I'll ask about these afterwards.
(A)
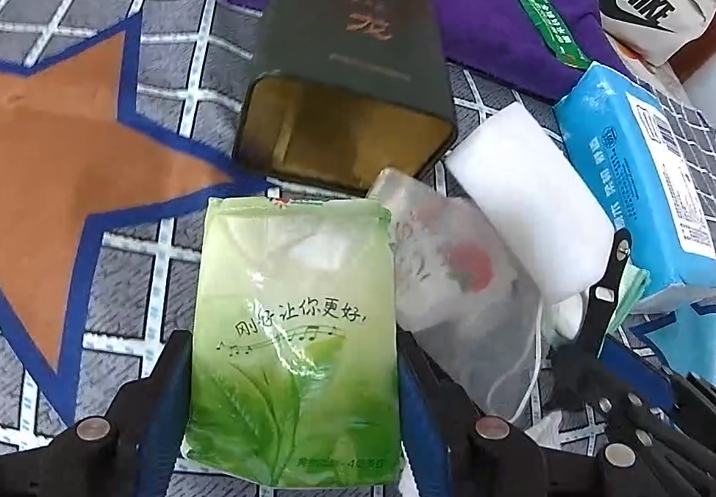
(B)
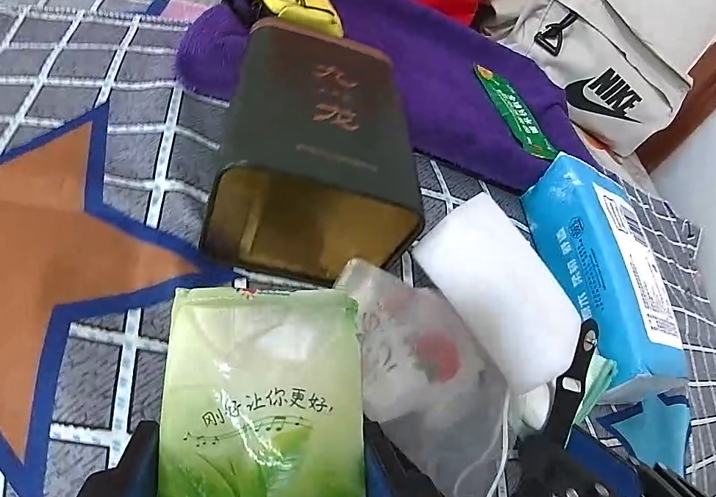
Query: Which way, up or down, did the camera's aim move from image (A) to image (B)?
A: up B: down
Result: A
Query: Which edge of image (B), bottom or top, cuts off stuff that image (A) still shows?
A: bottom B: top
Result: A
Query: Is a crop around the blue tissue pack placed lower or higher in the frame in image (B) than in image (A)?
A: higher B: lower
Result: B
